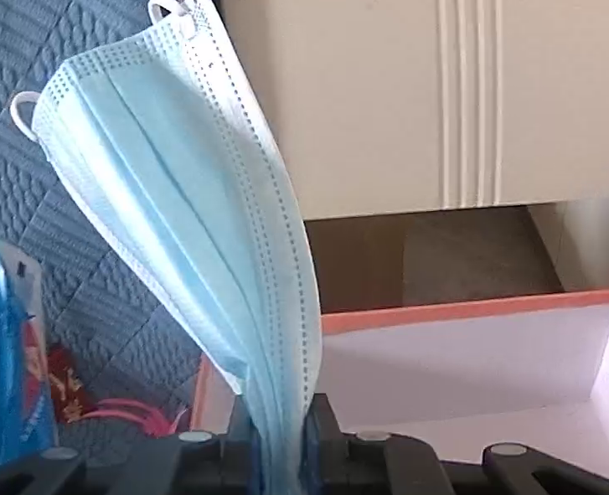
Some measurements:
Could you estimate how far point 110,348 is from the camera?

The depth is 19.6 inches.

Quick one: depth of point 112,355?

I'd estimate 19.8 inches.

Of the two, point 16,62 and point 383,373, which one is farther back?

Point 383,373 is further.

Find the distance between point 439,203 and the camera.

Maybe 16.3 inches.

